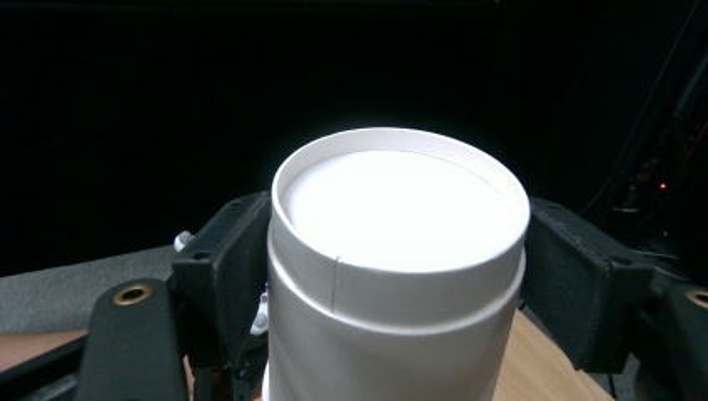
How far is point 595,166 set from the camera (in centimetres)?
136.3

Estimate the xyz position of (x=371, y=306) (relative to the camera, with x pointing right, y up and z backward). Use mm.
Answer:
(3, -20, -67)

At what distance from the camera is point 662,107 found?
120.8 centimetres

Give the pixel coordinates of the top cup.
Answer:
(399, 268)

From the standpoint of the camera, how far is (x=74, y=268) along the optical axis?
1503mm

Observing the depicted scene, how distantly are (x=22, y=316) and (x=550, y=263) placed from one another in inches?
69.75

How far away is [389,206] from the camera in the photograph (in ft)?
0.28

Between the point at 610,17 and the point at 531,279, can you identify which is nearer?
the point at 531,279

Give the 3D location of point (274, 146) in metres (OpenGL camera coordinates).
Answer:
(-0.266, 0.182, -1.228)

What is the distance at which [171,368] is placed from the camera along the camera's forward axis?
49 mm

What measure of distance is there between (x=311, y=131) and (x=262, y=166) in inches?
8.11

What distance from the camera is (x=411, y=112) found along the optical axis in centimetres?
134.0

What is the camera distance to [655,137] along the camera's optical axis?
164.9 centimetres

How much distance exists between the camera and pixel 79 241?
1178 millimetres

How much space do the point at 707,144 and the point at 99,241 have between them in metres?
2.45

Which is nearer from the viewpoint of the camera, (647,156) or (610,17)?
(610,17)

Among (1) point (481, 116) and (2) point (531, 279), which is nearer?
(2) point (531, 279)

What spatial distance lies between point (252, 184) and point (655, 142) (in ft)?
5.91
